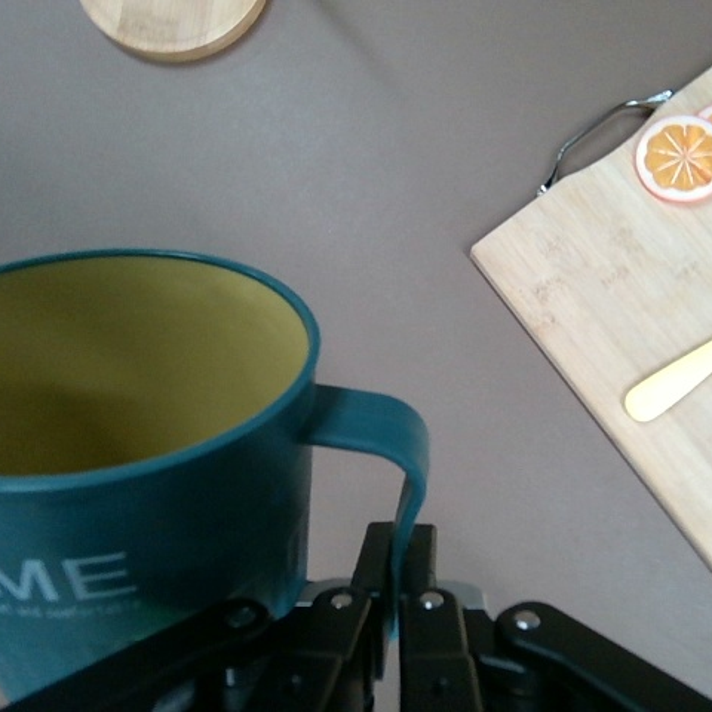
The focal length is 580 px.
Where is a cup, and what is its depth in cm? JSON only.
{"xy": [143, 411], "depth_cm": 14.9}
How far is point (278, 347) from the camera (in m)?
0.134
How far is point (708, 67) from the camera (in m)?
0.391
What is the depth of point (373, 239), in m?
0.387
